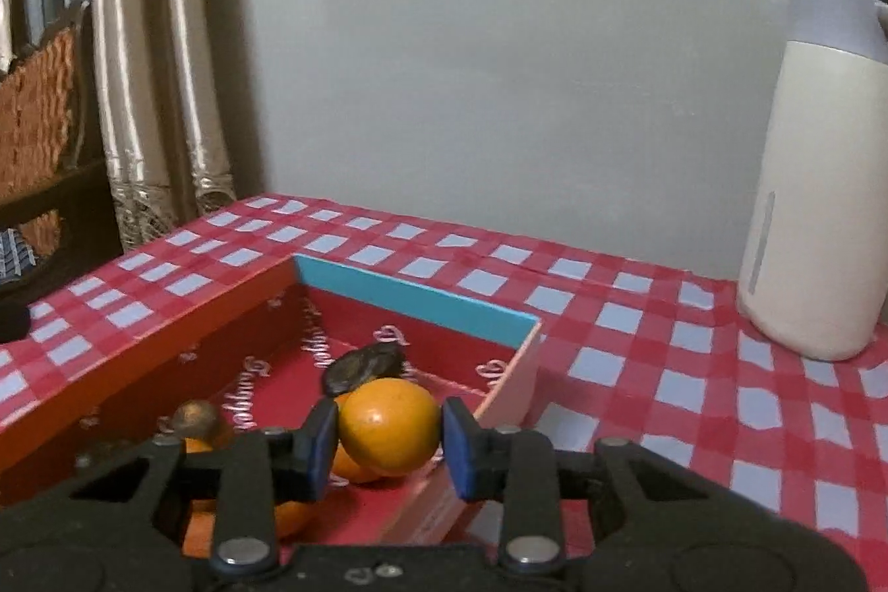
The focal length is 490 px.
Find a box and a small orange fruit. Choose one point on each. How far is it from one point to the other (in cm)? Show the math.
Box: pixel (254, 351), depth: about 30.0 cm
Small orange fruit: pixel (389, 422), depth: about 12.0 cm
Difference in the image plane: about 8.5 cm
Depth difference = 30.0 - 12.0 = 18.0 cm
Distance = sqrt(difference in the image plane^2 + depth difference^2) = sqrt(8.5^2 + 18.0^2) = 19.9 cm
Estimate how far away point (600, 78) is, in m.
0.39
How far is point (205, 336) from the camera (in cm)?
26.8
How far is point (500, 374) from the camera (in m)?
0.26
